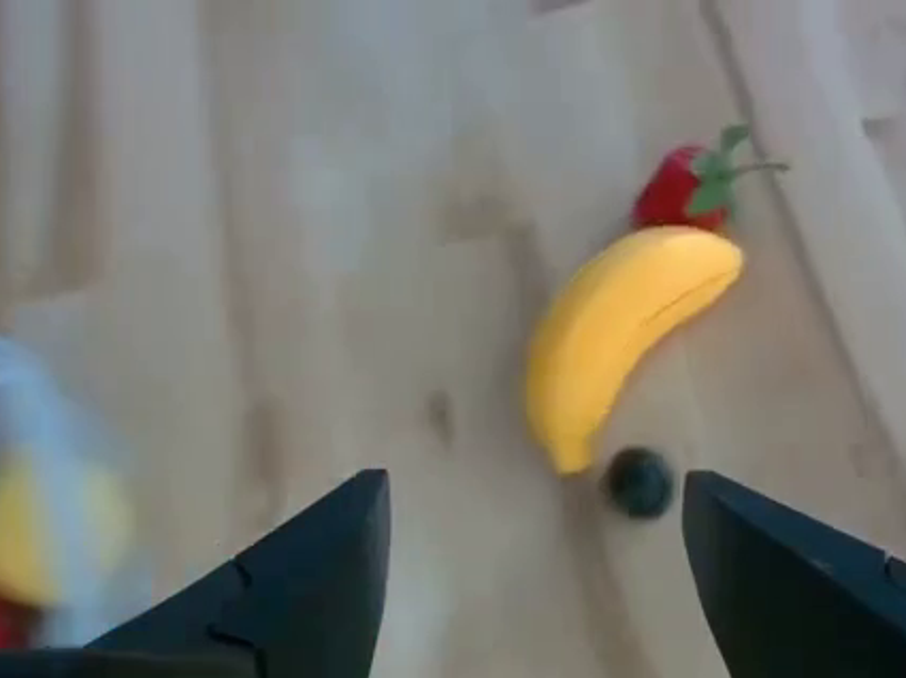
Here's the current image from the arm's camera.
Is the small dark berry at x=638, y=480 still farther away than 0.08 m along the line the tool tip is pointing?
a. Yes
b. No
a

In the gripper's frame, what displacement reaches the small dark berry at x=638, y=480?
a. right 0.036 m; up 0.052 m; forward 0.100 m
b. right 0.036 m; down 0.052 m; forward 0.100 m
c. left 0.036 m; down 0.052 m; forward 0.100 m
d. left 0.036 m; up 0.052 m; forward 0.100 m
b

